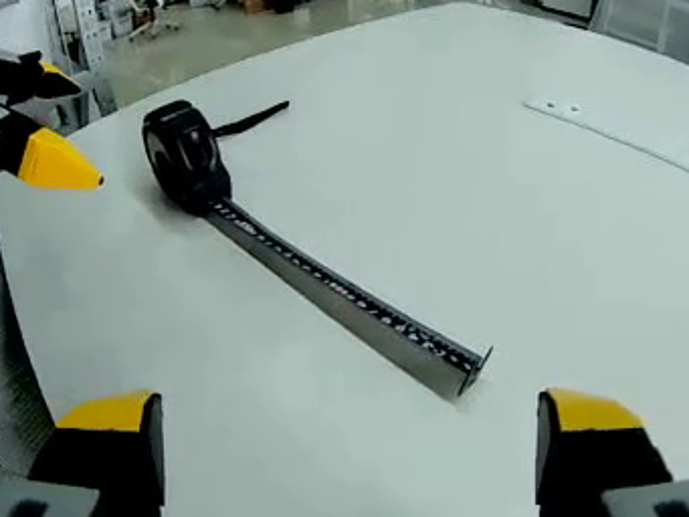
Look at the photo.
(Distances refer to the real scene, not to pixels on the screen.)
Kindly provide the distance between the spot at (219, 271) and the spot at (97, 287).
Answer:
10.1 centimeters
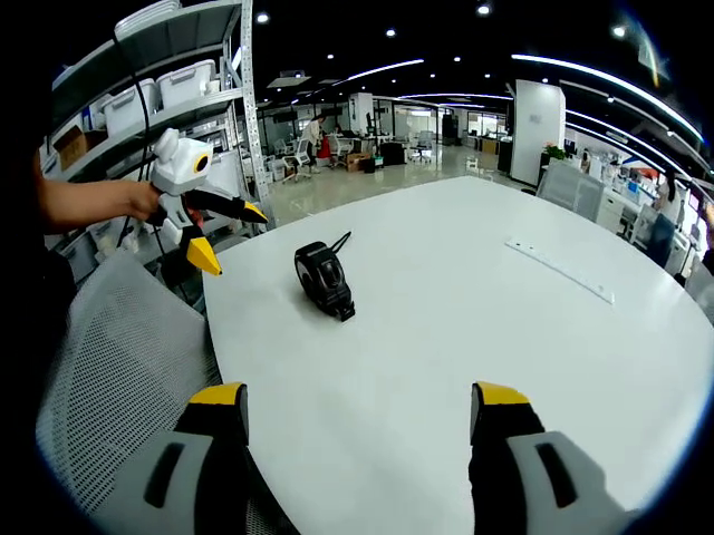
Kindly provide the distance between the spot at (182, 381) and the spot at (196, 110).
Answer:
108.9 centimeters
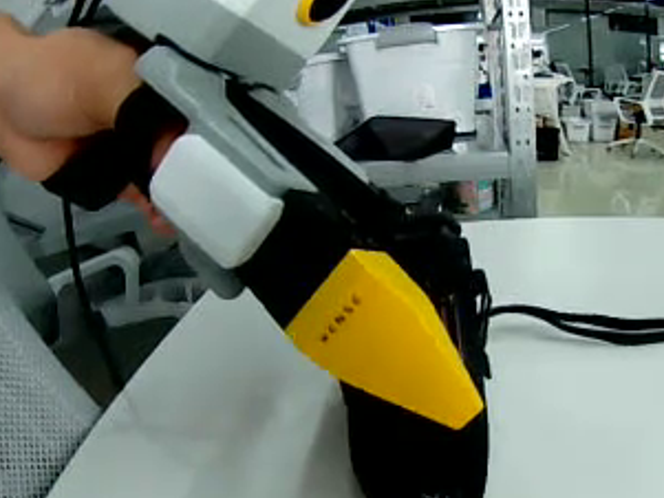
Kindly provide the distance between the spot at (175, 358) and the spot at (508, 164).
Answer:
70.5 centimeters
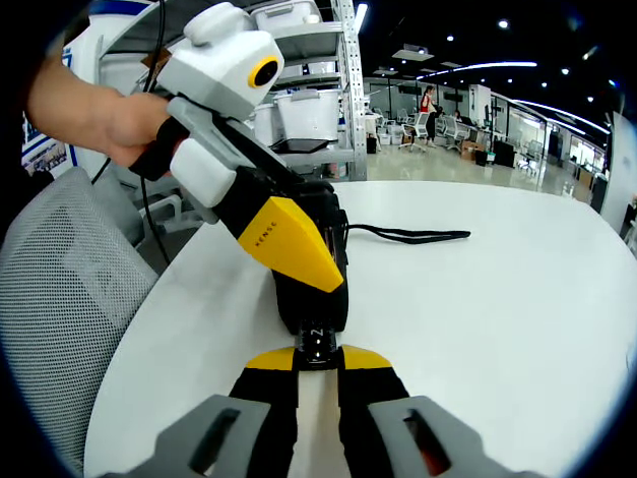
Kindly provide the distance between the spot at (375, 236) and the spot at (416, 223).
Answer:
6.2 centimeters
